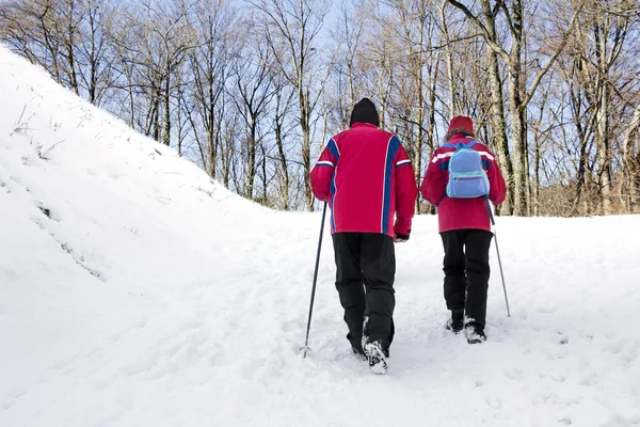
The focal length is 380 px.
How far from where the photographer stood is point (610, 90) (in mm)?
14500

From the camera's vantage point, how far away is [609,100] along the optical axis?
14.9 m

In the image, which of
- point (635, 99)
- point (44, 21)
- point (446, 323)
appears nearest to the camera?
point (446, 323)

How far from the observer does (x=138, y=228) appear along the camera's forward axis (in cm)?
486

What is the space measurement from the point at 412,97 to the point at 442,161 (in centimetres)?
1697

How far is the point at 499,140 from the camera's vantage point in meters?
9.69

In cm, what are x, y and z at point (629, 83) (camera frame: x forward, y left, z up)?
(1459, -1189, 497)

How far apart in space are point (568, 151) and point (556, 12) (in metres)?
7.44

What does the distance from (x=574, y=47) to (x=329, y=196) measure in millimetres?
14891

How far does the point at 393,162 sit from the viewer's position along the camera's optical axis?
285 centimetres

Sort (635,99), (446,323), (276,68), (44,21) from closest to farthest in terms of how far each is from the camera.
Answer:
(446,323), (635,99), (44,21), (276,68)

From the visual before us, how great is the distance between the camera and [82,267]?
352 centimetres

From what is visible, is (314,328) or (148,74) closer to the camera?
(314,328)

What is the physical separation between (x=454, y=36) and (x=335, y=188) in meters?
16.7

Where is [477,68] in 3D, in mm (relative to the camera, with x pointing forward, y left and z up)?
(17734, -7337, 6740)

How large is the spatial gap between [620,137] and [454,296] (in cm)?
1572

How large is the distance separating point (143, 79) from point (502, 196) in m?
20.9

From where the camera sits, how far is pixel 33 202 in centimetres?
374

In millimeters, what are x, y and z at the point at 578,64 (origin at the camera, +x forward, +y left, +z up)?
(15625, -10628, 6114)

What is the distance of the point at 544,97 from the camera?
19.8 metres

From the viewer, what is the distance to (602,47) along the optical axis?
1480 centimetres

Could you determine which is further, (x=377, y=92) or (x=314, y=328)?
(x=377, y=92)
